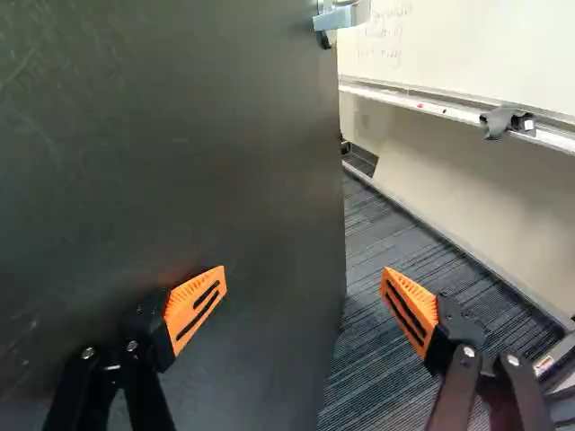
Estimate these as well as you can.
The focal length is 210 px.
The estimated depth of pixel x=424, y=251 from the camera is one hundred twelve centimetres.
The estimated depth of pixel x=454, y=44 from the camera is sixty-eight centimetres.
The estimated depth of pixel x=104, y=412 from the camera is nine centimetres.
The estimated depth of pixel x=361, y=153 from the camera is one hundred ninety centimetres.
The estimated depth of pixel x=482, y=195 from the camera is ninety centimetres.
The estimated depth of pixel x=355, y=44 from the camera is one hundred ten centimetres.
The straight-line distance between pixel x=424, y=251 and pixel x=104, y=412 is one hundred twenty-nine centimetres.
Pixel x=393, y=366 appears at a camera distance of seventy-nine centimetres.
